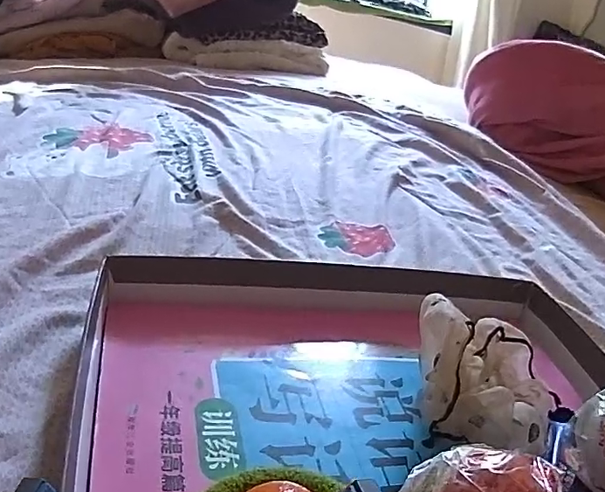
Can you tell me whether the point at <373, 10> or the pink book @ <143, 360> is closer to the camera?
the pink book @ <143, 360>
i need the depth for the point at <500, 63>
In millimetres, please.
around 895 millimetres
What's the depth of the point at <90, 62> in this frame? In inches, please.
around 40.3 inches
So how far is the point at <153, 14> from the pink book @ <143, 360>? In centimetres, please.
around 108.4 centimetres
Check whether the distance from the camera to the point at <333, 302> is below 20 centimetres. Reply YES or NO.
NO
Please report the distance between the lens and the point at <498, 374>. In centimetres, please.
around 26.1 centimetres
